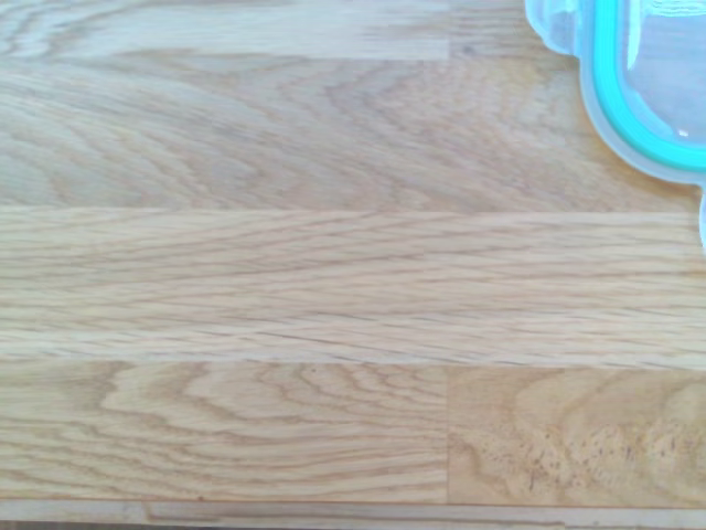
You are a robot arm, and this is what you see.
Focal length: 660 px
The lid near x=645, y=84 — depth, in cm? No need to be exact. 22 cm.
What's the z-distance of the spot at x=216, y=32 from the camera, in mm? Looks like 222 mm.
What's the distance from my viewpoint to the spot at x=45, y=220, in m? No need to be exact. Roughly 0.22 m from the viewpoint.
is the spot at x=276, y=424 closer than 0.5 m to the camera yes
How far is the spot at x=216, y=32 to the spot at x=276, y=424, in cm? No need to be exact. About 13 cm.
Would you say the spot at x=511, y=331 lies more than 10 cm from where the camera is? yes
